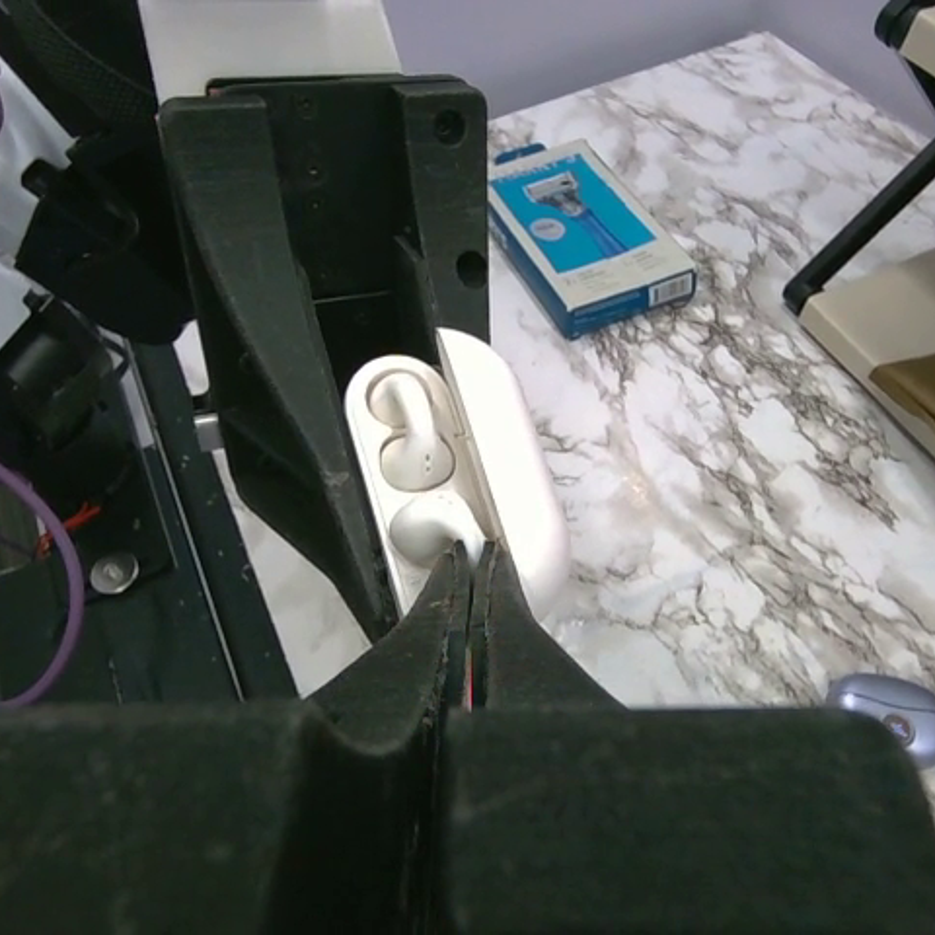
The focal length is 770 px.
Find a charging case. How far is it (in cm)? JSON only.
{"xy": [501, 478], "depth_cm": 14.9}
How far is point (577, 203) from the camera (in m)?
0.64
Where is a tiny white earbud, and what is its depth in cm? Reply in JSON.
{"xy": [437, 521], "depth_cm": 15.2}
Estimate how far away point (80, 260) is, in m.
0.27
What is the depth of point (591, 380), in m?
0.57
